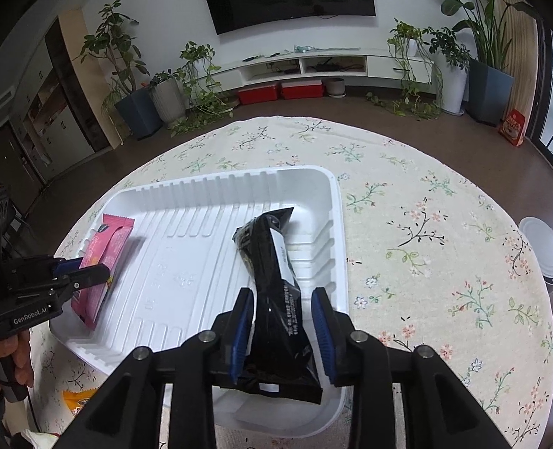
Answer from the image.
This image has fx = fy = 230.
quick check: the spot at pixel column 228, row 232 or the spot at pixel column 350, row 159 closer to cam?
Of the spot at pixel column 228, row 232 and the spot at pixel column 350, row 159, the one in front from the camera's view is the spot at pixel column 228, row 232.
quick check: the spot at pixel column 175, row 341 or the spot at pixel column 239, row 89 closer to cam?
Of the spot at pixel column 175, row 341 and the spot at pixel column 239, row 89, the one in front from the camera's view is the spot at pixel column 175, row 341.
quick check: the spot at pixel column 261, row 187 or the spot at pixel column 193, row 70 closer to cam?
Of the spot at pixel column 261, row 187 and the spot at pixel column 193, row 70, the one in front from the camera's view is the spot at pixel column 261, row 187.
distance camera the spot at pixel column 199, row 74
The camera's distance to the spot at pixel column 199, row 74 comes out to 1.640 metres.
